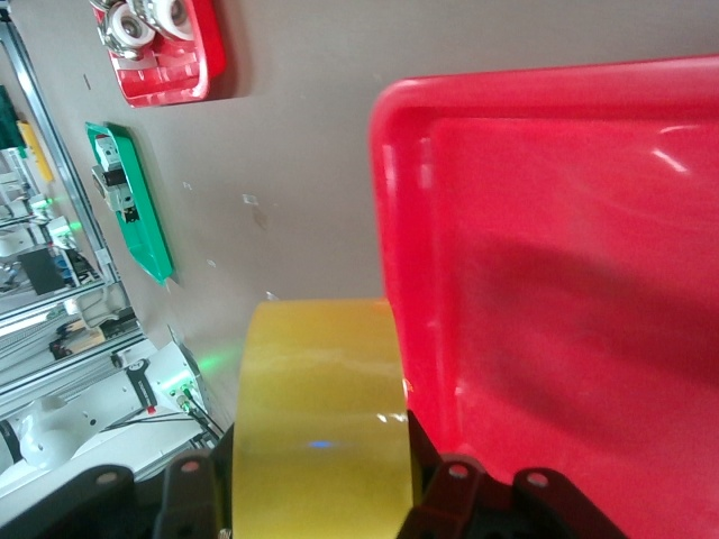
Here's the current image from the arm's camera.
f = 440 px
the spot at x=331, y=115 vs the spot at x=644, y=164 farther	the spot at x=331, y=115
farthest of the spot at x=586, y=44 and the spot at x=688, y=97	the spot at x=586, y=44
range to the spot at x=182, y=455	12 cm
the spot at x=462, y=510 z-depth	10 cm
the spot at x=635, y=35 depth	17 cm
